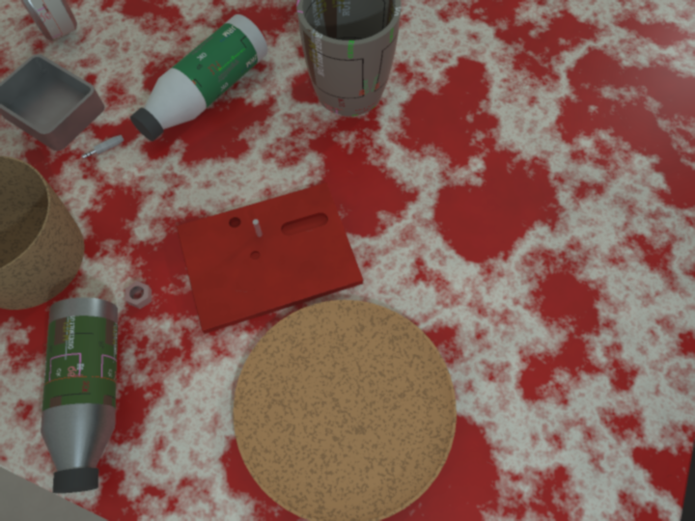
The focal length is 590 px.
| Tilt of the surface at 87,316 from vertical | 62 deg |
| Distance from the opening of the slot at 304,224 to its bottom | 0.6 cm |
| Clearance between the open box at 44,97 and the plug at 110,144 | 2.4 cm |
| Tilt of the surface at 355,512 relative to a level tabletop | 24 deg |
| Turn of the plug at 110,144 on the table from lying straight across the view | 33 deg |
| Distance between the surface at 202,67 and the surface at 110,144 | 11.7 cm |
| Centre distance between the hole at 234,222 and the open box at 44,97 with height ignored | 23.8 cm |
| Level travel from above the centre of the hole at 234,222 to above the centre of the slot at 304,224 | 6.3 cm |
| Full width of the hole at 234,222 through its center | 1.1 cm |
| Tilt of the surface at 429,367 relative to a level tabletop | 21 deg |
